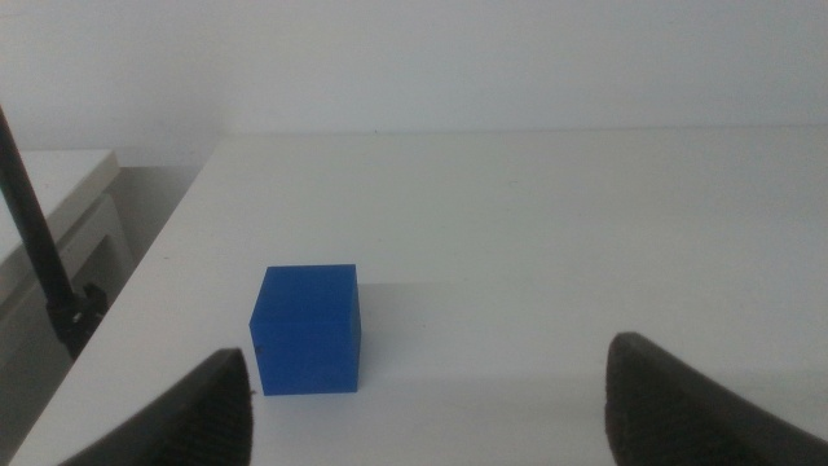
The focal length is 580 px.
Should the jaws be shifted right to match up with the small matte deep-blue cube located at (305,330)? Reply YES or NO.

NO

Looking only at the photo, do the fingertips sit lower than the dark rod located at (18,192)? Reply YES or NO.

YES

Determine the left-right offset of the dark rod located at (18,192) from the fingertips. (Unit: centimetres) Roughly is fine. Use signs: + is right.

-29

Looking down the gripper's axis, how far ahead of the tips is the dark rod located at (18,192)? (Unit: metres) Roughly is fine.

0.31

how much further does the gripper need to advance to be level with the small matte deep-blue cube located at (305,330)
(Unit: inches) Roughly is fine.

6

